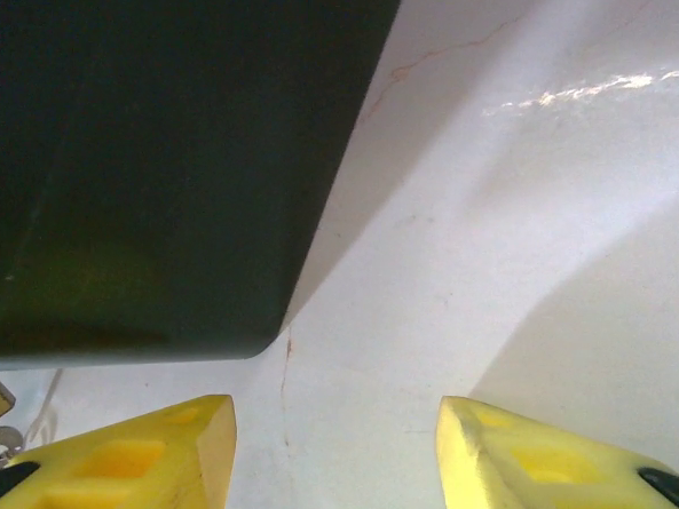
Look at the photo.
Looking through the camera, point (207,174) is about 0.081m away.
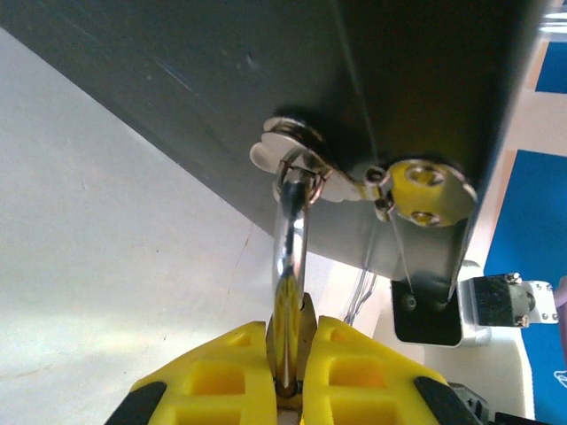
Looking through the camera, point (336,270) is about 0.287m away.
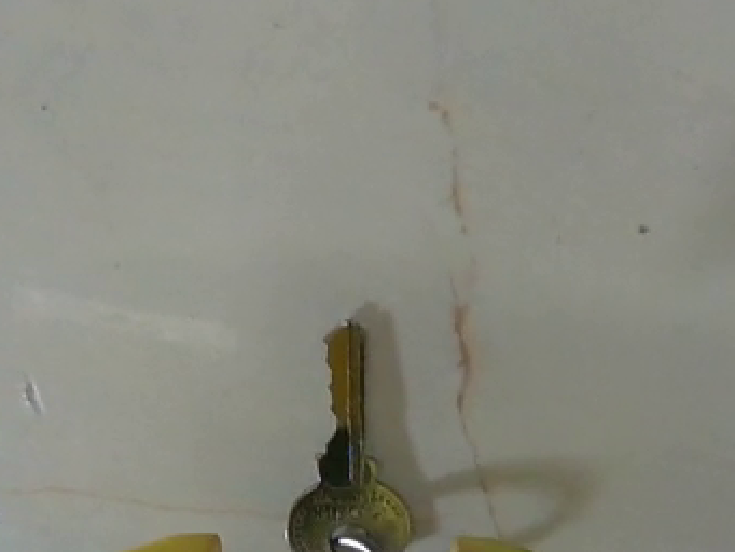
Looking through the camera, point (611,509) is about 0.106m away.
